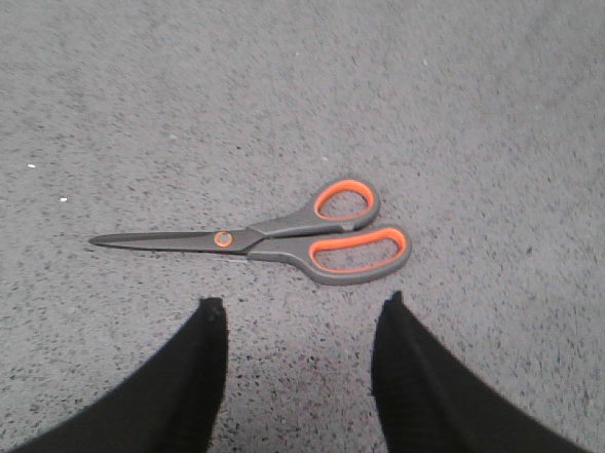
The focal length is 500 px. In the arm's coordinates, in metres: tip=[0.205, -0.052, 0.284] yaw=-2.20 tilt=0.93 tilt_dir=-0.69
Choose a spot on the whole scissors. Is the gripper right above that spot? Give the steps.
Whole scissors: pixel (285, 238)
Spot straight below the gripper: (262, 438)
Error right in the image ~ 0.007 m
Error up in the image ~ 0.116 m
Image right, in the arm's axes = (cos(yaw), sin(yaw)) = (cos(-2.20), sin(-2.20)) = (-0.589, -0.808)
Image up, in the arm's axes = (-sin(yaw), cos(yaw)) = (0.808, -0.589)
Move = error right * image right + error up * image up = 0.007 * (-0.589, -0.808) + 0.116 * (0.808, -0.589) = (0.090, -0.074) m
Goal = tip + move = (0.205, -0.052) + (0.090, -0.074) = (0.295, -0.126) m
Length of the move = sqrt(0.090**2 + (-0.074)**2) = 0.117 m
Lined up (within 0.02 m)? 0.117 >= 0.02, so no
